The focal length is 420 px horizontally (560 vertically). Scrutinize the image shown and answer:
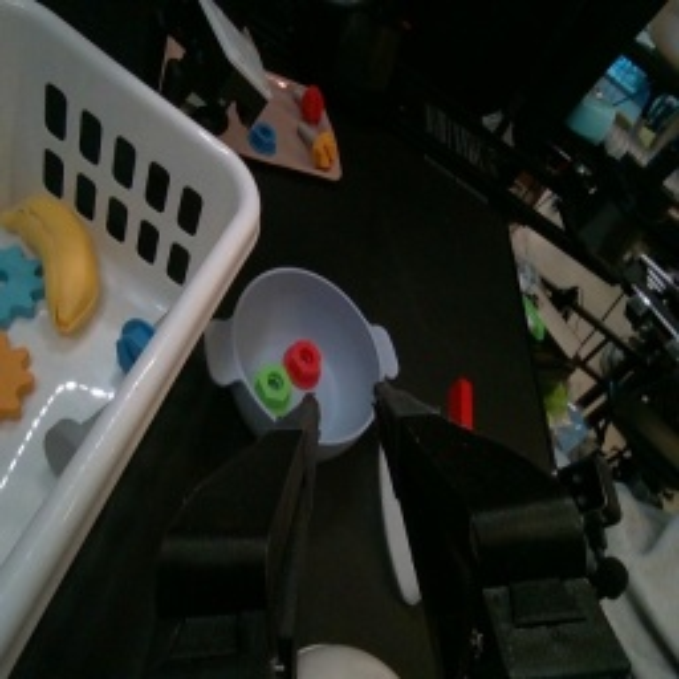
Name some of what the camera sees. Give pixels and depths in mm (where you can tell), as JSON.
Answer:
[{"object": "basket", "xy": [110, 242]}, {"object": "grey-blue bowl", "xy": [338, 338], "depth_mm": 371}]

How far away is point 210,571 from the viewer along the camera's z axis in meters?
0.060

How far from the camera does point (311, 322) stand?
37.1 centimetres

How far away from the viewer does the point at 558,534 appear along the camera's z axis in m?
0.061

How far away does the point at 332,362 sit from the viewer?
0.372 m

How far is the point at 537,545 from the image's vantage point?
6.1 centimetres
